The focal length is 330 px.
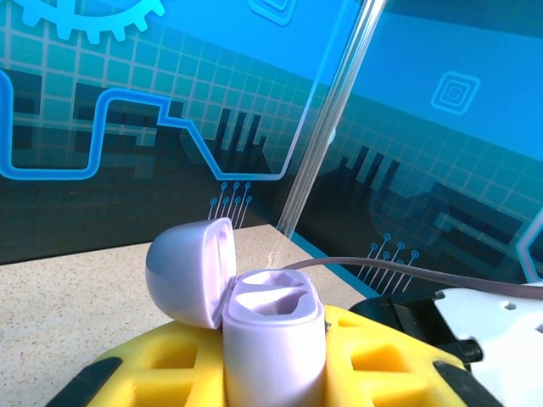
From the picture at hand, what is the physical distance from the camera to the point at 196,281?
0.063 m

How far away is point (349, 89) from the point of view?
2.715 feet

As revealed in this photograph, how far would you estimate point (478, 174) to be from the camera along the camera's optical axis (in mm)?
652

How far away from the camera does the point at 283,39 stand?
2.197ft

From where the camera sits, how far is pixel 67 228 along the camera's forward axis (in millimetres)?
549

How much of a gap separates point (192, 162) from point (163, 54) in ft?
0.685

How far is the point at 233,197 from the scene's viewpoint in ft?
2.597

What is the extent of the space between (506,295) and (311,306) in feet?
0.641

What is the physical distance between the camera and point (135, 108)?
534 millimetres

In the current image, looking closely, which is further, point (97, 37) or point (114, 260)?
point (114, 260)

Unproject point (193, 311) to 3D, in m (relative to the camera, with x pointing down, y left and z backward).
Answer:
(0.021, 0.015, -0.064)

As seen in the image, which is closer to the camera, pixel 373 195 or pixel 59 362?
pixel 59 362

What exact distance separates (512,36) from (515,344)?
0.659 m

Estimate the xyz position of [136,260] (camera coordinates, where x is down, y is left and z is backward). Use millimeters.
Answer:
(107, 252, -612)

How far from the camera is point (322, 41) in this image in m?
0.747

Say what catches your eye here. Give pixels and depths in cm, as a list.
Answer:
- lid (191,270): 6.3 cm

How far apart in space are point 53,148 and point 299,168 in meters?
0.590

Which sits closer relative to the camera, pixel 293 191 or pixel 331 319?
pixel 331 319
